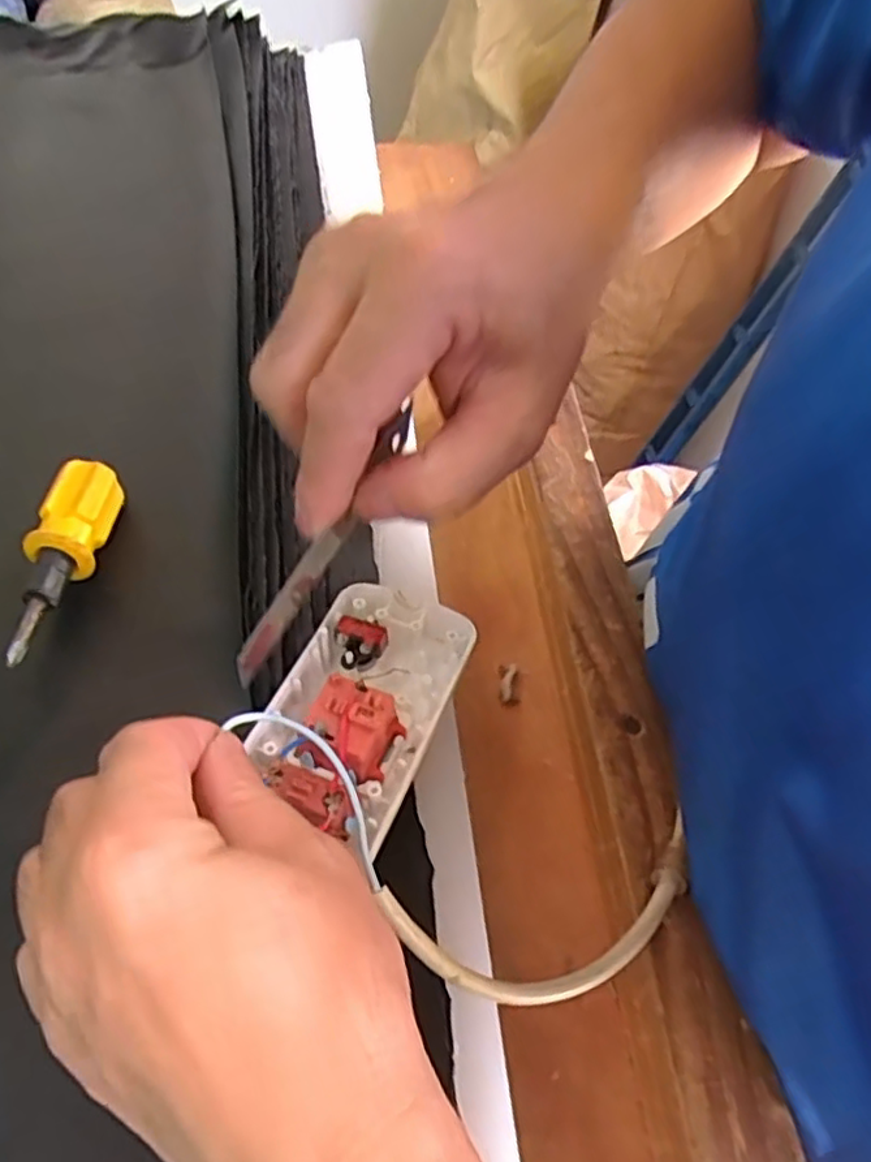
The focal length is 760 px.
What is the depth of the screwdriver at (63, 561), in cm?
30.5
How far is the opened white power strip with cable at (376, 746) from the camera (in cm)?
27.4
